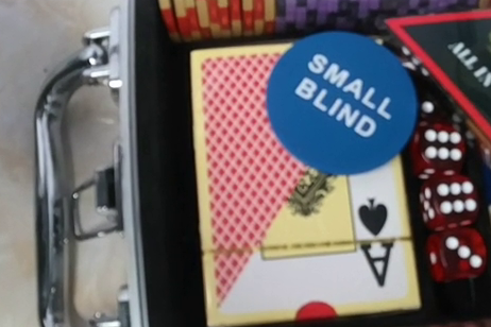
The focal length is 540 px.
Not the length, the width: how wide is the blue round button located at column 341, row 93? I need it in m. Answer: 0.05
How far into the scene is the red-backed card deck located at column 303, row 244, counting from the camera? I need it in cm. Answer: 16
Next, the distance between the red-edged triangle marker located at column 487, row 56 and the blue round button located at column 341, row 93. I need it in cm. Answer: 5
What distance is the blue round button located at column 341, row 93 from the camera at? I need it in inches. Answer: 7
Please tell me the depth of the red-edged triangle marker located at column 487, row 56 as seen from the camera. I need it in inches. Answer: 6
